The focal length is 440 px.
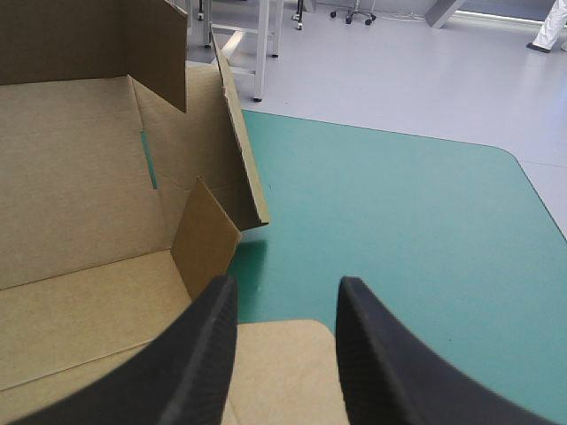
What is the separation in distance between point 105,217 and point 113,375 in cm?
34.8

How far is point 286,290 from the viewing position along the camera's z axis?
40.2 cm

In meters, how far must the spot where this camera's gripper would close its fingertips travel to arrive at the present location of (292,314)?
0.27

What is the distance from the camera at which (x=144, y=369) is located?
0.07m

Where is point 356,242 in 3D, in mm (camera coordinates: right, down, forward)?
(79, 54, 469)

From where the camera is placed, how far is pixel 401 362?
78 mm

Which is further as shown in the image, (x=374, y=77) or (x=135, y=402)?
(x=374, y=77)

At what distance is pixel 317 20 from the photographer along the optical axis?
12.677ft

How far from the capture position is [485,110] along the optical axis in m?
2.66

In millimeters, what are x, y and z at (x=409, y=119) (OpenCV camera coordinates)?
(714, -405, 2465)

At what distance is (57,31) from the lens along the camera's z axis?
0.35 metres

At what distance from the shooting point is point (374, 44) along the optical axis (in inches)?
138.86

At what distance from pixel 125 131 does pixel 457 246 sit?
1.193 feet

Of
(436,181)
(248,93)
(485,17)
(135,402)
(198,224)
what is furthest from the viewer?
(485,17)

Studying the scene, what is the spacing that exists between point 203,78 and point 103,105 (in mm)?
102

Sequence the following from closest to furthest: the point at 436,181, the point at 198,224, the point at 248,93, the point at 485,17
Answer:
the point at 198,224 → the point at 436,181 → the point at 248,93 → the point at 485,17

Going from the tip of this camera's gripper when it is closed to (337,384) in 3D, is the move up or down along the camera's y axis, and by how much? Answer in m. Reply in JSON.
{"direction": "down", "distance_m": 0.111}

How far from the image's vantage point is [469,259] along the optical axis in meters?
0.47

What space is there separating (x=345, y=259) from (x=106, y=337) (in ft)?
0.76

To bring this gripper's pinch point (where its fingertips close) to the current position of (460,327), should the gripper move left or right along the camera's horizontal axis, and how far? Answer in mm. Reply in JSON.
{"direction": "right", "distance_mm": 155}

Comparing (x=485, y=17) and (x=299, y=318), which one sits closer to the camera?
(x=299, y=318)

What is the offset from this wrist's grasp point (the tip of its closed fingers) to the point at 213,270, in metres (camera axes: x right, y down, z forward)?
(-0.057, 0.030, 0.226)

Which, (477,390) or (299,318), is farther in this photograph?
(299,318)

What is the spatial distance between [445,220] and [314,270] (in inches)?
7.55

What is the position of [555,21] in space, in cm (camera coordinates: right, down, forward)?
(213.1, -133.0, 344.0)

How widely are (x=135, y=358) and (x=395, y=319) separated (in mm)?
54

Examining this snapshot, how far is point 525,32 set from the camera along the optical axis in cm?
396.8
